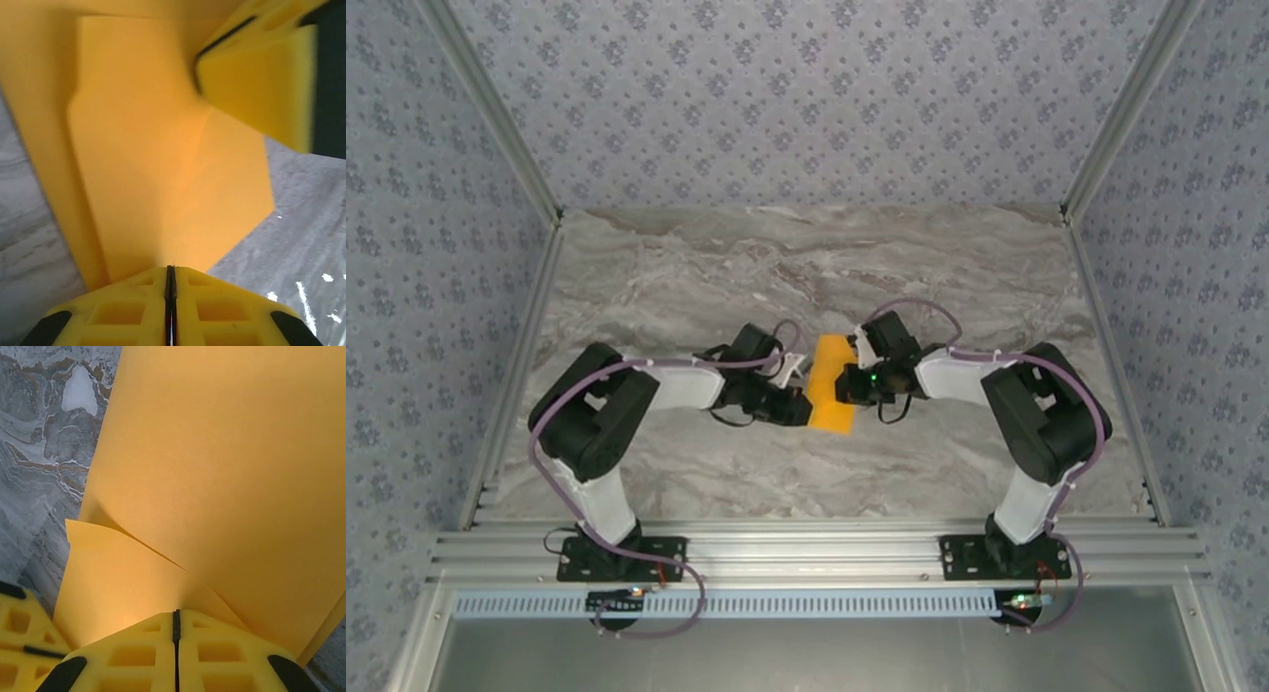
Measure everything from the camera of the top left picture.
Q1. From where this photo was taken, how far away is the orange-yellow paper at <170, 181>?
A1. approximately 0.096 m

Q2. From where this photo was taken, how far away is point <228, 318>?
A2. approximately 0.070 m

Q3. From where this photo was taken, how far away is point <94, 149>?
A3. approximately 0.077 m

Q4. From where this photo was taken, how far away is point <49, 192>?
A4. approximately 0.070 m

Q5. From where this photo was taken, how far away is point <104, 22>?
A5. approximately 0.075 m

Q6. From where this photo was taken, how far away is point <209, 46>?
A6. approximately 0.090 m

